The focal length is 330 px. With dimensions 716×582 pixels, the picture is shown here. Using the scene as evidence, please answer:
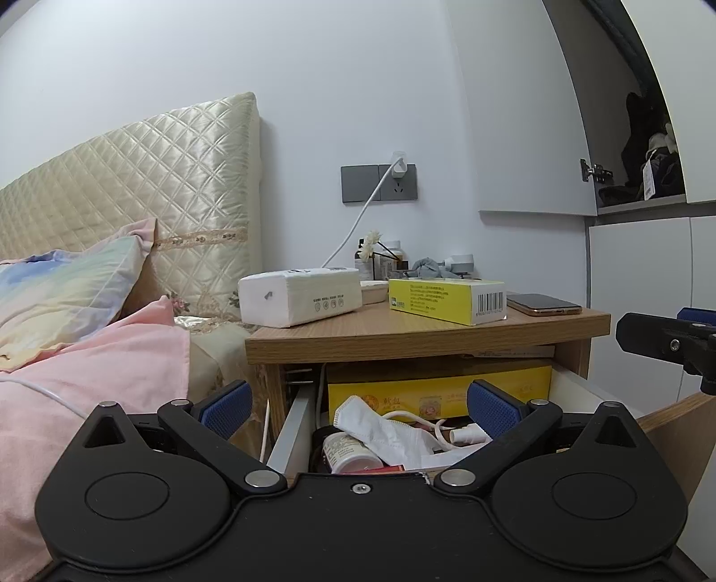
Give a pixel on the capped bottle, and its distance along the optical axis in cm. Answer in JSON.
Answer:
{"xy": [349, 452], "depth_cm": 27.2}

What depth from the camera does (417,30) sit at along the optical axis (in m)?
0.658

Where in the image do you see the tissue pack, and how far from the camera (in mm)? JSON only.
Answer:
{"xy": [300, 298], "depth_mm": 345}

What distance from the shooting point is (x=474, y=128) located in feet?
2.236

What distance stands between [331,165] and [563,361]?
0.608m

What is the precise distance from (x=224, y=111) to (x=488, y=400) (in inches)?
29.20

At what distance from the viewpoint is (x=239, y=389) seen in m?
0.125

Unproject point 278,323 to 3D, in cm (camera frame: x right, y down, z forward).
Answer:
(-9.0, 2.4, 34.1)

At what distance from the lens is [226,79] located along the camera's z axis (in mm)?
666

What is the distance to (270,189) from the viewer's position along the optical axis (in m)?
0.712

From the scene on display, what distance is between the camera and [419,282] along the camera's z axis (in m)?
0.373

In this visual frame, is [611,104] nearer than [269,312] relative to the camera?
No

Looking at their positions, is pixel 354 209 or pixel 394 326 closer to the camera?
pixel 394 326

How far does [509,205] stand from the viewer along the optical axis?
0.705m

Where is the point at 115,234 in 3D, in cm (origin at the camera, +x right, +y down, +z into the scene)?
(-52.9, -13.9, 55.5)

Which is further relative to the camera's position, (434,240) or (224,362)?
(434,240)

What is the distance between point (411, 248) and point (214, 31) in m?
0.838

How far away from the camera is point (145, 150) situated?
1.861 ft

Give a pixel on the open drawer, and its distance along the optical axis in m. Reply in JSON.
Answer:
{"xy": [287, 430], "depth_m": 0.267}

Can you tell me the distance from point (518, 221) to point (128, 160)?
0.926 m
